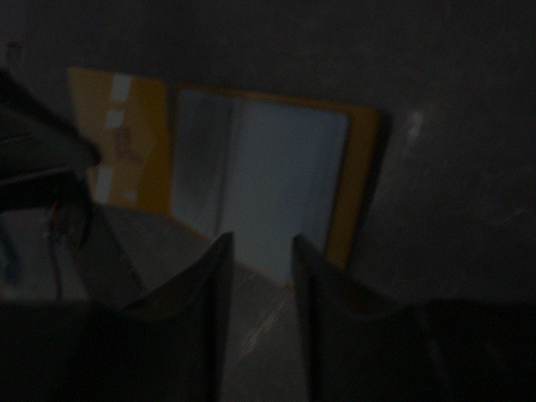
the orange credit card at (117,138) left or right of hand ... left
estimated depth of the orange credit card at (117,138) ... 18.7 centimetres
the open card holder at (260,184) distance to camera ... 18.7 centimetres
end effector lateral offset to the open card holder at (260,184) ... left: 0.1 centimetres
